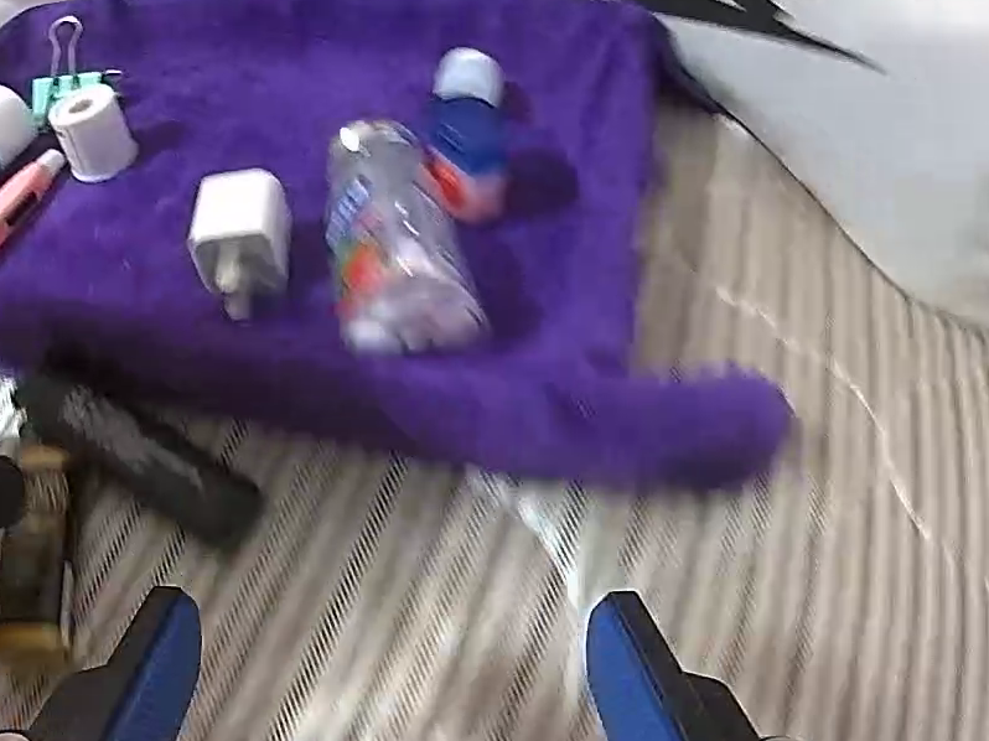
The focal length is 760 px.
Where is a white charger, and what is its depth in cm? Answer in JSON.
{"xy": [238, 238], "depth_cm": 21.9}
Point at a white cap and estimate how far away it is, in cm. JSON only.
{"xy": [86, 122], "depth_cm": 27.0}
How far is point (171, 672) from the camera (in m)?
0.10
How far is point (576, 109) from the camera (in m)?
0.26
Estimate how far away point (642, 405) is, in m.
0.16
